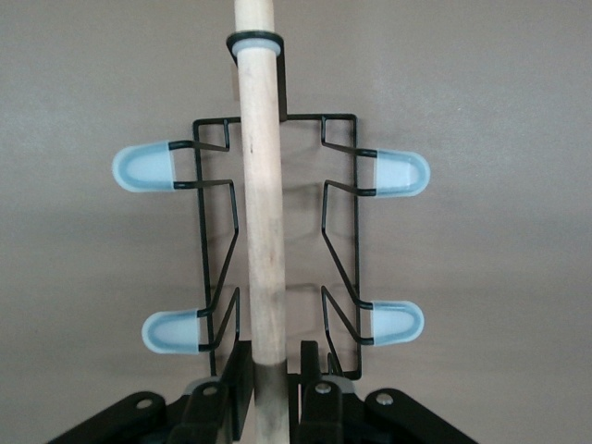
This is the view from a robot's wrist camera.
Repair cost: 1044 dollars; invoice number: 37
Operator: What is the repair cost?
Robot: The repair cost is 1044 dollars.
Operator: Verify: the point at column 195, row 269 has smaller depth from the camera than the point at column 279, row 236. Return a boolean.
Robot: False
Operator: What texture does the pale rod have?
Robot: It has a smooth, faintly grained wooden look.
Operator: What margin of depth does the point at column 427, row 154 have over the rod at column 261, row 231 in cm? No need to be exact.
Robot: 17 centimetres.
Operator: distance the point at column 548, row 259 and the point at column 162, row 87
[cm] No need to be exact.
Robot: 36 centimetres.
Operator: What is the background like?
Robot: A plain greyish-beige surface
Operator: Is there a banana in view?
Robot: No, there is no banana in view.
